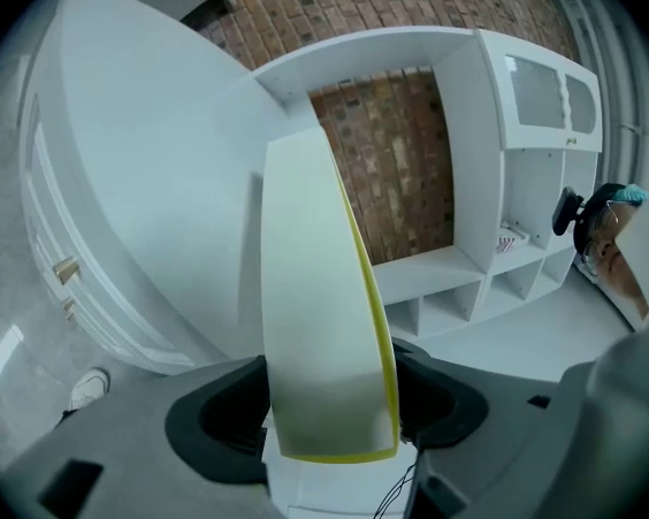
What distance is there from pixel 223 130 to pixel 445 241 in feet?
2.94

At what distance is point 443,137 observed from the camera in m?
0.50

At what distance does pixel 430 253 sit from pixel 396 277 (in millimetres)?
198

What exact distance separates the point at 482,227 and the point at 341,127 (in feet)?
1.88

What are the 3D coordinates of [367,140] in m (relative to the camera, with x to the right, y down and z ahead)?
(0.152, -0.422, 0.548)

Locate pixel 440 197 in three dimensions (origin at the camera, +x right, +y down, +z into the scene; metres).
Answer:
(0.475, -0.262, 0.628)

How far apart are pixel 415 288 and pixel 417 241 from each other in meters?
0.28

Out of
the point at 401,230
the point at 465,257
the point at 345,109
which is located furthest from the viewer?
the point at 401,230

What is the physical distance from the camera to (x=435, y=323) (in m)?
0.67

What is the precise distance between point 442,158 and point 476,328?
30.46 inches

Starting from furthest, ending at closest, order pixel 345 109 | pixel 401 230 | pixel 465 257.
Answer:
pixel 401 230
pixel 465 257
pixel 345 109

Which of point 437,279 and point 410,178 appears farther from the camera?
point 410,178

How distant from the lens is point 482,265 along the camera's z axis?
480 millimetres

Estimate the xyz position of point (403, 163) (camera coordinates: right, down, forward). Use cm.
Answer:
(29.2, -35.8, 57.8)

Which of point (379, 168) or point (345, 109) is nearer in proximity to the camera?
point (345, 109)

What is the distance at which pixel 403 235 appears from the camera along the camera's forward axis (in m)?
0.74

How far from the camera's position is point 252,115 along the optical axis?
0.28 metres

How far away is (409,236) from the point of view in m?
0.74

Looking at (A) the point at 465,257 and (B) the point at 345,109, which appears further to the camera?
(A) the point at 465,257

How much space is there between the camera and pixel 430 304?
0.76m

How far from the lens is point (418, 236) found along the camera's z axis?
0.73 m

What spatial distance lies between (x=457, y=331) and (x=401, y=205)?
612mm

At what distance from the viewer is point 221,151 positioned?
0.21 m
